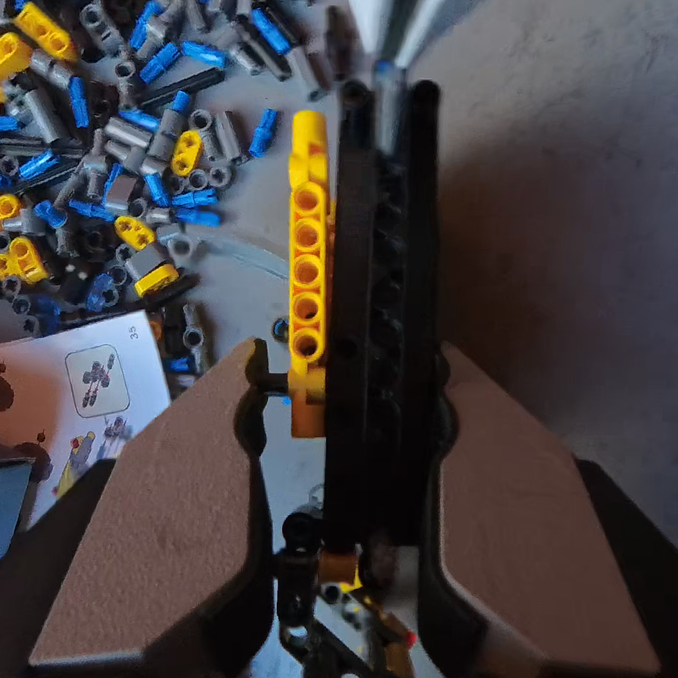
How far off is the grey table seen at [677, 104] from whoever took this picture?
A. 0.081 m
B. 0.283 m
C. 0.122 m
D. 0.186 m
D
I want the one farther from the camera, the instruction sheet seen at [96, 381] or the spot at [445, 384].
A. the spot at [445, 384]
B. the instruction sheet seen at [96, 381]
B
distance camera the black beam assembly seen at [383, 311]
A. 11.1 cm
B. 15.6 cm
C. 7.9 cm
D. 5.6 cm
A
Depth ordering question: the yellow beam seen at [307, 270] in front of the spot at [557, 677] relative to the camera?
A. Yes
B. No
B
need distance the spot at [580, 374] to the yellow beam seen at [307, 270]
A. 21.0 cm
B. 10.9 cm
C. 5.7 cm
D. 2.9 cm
B
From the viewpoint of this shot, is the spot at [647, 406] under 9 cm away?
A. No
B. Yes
A
